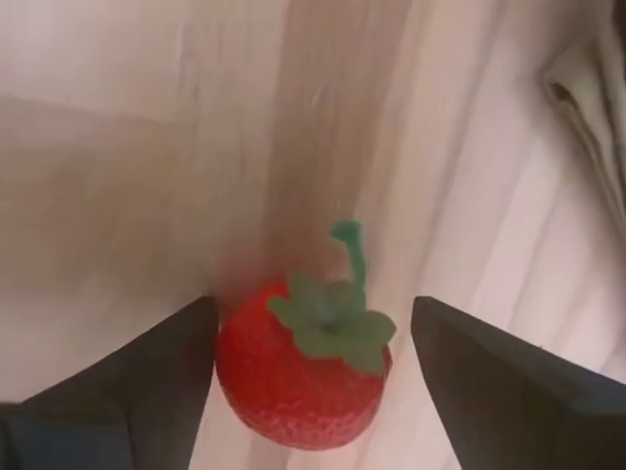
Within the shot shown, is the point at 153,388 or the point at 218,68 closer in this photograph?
the point at 153,388

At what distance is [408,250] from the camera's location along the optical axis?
0.121 meters

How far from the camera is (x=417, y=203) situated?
115 millimetres

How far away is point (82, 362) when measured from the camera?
0.103 m

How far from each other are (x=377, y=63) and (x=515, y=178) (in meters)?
0.053

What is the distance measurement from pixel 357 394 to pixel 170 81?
0.253 feet

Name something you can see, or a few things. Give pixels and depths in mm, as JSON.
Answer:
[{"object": "red toy strawberry", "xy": [303, 366], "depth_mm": 90}]

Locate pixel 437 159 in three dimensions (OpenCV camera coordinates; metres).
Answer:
(0.032, -0.019, 0.112)

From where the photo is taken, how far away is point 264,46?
89 millimetres

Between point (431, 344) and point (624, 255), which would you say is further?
point (624, 255)

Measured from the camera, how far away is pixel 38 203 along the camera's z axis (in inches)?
3.40

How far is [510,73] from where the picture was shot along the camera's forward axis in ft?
0.355

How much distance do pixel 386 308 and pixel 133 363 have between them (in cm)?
8.1

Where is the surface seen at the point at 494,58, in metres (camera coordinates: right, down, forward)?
(0.044, -0.043, 0.105)

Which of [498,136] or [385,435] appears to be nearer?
[498,136]

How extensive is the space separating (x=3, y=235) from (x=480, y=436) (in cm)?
10.5

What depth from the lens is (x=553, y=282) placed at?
0.474ft

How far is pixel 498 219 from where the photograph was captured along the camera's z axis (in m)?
0.126
